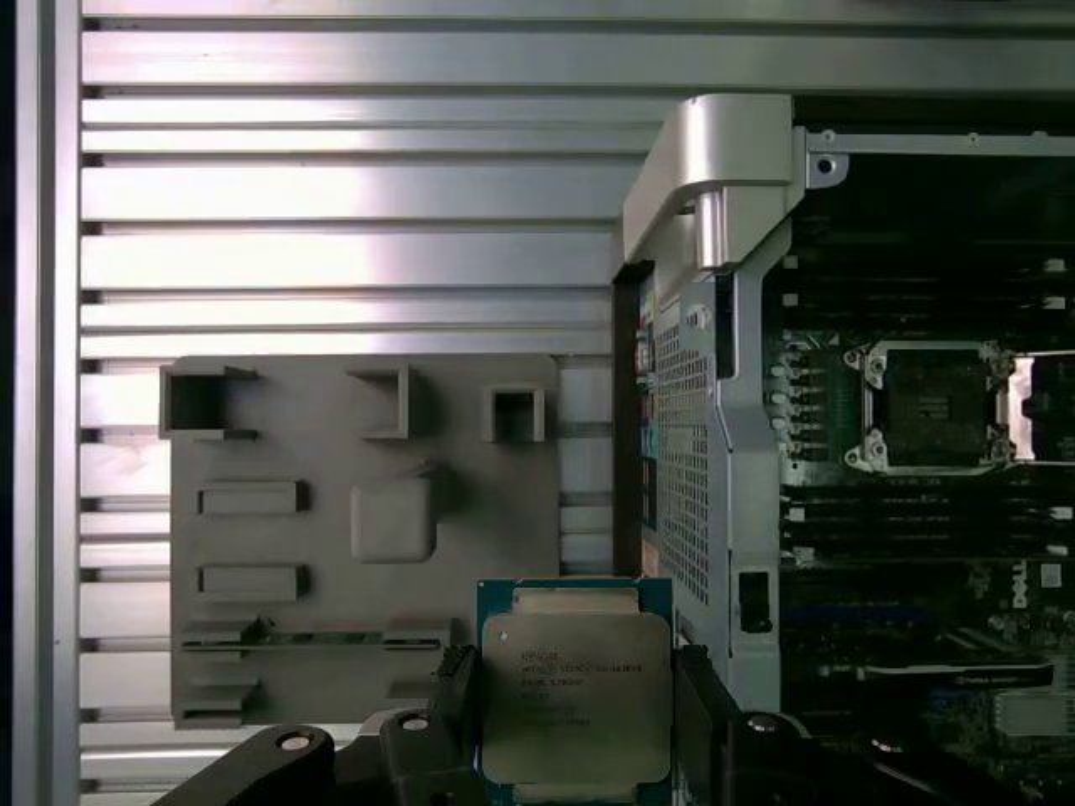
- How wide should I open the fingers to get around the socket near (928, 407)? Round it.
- 6 centimetres
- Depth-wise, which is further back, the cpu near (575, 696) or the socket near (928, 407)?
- the socket
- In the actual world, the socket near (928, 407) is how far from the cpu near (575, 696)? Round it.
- 31 centimetres
